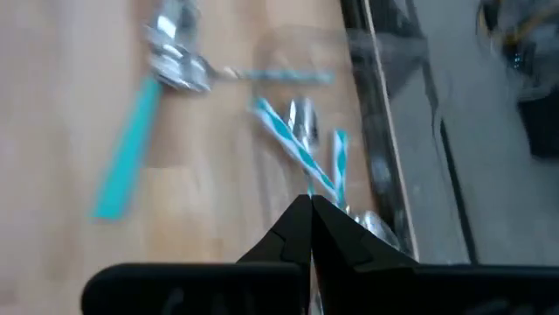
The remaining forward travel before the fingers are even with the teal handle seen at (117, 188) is 8.5 centimeters.
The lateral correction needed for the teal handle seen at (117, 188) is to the left.
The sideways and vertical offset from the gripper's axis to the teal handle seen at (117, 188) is 13.0 centimeters to the left and 3.5 centimeters down.
